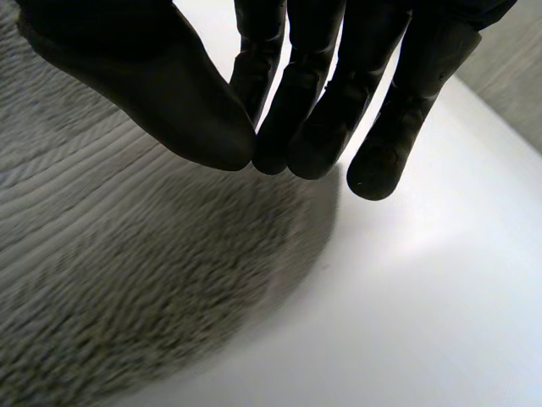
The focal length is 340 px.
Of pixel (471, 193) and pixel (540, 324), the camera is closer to pixel (540, 324).
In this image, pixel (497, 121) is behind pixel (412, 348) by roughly 30.1 cm.
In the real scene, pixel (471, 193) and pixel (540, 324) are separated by 11.3 cm, point to point.
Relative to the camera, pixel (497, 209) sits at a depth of 29.8 cm.
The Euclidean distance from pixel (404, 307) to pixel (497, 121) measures 42.2 cm.
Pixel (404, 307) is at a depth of 18.8 cm.
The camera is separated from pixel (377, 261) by 20.1 cm.
